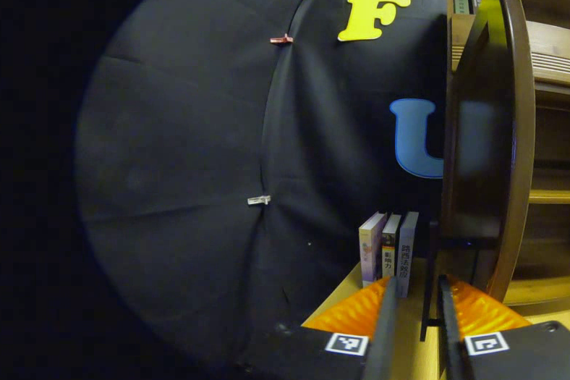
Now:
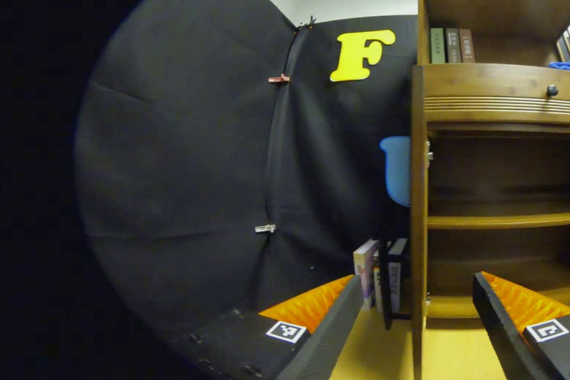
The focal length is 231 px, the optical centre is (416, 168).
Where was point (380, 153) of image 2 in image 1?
[389, 116]
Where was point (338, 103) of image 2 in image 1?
[346, 64]
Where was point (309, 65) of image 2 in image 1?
[316, 26]
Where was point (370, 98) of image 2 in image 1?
[381, 59]
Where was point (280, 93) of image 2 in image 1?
[282, 53]
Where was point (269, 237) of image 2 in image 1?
[263, 209]
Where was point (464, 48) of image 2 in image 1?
hidden
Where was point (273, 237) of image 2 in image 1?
[267, 210]
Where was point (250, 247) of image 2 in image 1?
[242, 221]
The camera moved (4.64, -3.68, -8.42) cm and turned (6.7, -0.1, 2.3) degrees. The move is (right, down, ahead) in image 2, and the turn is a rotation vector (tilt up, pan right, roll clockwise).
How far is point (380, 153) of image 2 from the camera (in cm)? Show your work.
Match in image 1: (389, 116)
Lens distortion: too large to triangulate
Depth ~ 91.7 cm
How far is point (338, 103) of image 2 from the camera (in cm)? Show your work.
Match in image 1: (346, 64)
Lens distortion: too large to triangulate
Depth ~ 91.7 cm
